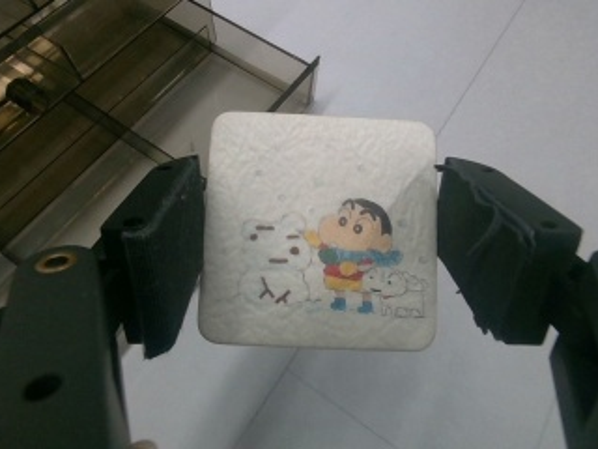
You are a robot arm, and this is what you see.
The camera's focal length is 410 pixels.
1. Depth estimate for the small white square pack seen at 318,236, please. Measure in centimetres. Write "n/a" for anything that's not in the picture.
9.0 centimetres.
